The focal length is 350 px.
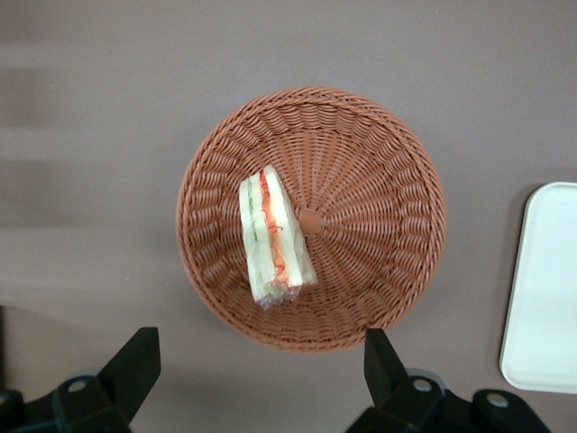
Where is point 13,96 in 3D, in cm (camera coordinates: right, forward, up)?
(-33.7, 42.3, 15.2)

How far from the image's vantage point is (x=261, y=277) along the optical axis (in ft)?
1.05

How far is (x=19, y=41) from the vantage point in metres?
0.41

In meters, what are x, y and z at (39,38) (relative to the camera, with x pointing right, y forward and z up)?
(-0.298, 0.413, 0.217)

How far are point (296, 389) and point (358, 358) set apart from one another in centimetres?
9.3

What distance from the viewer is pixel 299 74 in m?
0.41

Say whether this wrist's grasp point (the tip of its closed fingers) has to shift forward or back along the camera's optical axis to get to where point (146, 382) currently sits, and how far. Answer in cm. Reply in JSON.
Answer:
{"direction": "back", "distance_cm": 2.9}

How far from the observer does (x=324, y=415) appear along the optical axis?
47.0 centimetres

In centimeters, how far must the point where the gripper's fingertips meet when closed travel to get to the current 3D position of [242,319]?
25.3

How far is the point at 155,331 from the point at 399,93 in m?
0.38

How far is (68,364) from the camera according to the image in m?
0.47

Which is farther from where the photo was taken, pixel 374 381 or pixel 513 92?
pixel 513 92

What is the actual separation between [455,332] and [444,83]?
308 mm

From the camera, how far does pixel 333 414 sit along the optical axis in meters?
0.47

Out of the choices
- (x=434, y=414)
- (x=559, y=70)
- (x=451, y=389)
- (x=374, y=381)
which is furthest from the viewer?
(x=451, y=389)

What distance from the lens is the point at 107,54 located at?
413 millimetres

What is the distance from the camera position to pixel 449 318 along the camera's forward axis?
17.53 inches

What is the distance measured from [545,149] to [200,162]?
0.40 meters

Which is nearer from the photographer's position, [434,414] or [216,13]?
[434,414]

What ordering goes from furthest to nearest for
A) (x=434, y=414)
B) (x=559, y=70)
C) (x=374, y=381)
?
(x=559, y=70) → (x=374, y=381) → (x=434, y=414)

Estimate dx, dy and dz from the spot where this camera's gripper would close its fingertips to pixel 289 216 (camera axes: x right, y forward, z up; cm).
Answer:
(1.1, 19.0, 5.8)

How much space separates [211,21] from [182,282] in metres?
0.32

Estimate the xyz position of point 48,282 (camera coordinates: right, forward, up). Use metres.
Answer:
(-0.319, 0.456, -0.081)

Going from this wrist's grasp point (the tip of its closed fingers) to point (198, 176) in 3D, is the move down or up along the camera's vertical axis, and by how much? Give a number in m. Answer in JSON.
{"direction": "up", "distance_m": 0.101}

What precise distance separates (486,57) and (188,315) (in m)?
0.48

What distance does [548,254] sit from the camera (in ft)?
1.40
